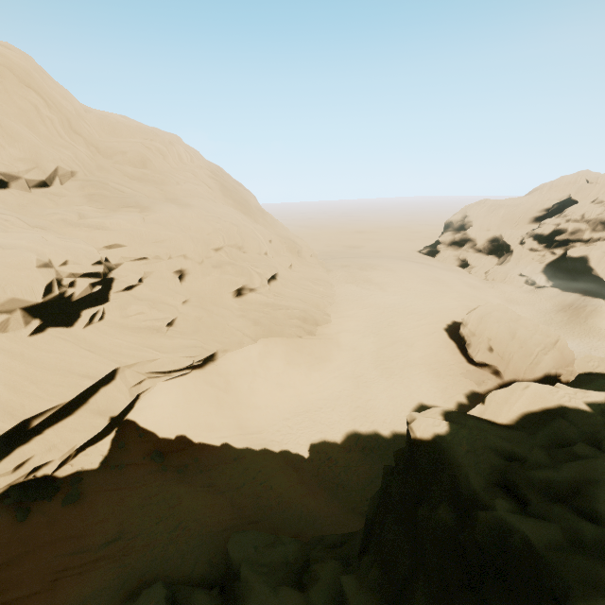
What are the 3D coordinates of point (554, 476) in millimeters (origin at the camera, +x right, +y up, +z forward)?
(5683, -3935, 6824)

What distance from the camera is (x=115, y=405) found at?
1620 cm

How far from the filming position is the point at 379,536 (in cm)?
862

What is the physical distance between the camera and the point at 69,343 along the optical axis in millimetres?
15148

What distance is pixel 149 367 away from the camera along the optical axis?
60.0 ft

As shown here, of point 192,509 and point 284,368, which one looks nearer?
point 192,509

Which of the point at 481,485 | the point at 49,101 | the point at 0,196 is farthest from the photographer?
the point at 49,101

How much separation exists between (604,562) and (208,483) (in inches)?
633

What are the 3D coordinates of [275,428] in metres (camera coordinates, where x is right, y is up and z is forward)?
(-1.89, -8.85, 21.20)

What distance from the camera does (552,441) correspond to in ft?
26.7

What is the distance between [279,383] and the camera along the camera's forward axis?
24.0 meters

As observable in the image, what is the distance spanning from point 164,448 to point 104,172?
2083 cm

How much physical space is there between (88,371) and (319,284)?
90.1ft

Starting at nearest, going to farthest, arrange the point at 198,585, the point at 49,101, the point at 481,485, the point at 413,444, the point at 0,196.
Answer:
1. the point at 481,485
2. the point at 413,444
3. the point at 198,585
4. the point at 0,196
5. the point at 49,101

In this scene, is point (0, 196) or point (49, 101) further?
point (49, 101)

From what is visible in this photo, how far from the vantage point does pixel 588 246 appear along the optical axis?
172ft

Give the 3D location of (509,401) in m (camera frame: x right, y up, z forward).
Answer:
(6.59, -3.15, 9.66)

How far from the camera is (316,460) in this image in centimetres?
1945

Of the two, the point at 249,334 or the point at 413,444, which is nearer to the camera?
the point at 413,444

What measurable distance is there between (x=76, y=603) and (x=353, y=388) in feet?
64.4

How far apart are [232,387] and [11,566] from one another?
42.2 feet

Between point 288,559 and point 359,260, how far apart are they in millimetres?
51455

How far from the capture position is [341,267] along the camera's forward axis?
50125mm
